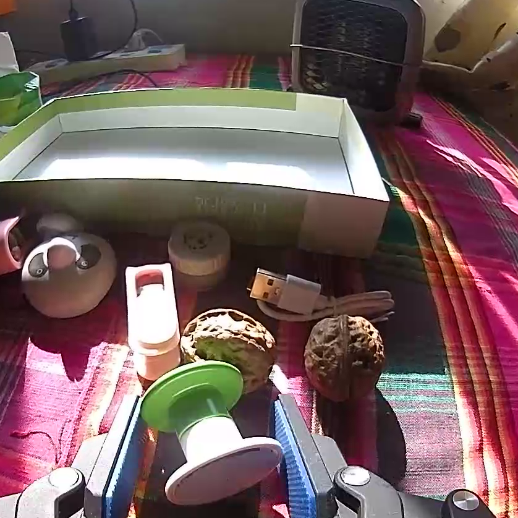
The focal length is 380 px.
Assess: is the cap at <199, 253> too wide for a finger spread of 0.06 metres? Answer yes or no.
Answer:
No.
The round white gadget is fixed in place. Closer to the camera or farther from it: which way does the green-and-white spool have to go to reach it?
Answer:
Farther.
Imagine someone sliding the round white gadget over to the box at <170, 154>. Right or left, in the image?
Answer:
Right.
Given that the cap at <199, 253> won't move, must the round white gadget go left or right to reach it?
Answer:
Right.
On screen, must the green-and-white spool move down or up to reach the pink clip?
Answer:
Up.
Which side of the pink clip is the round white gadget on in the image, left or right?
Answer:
Left.
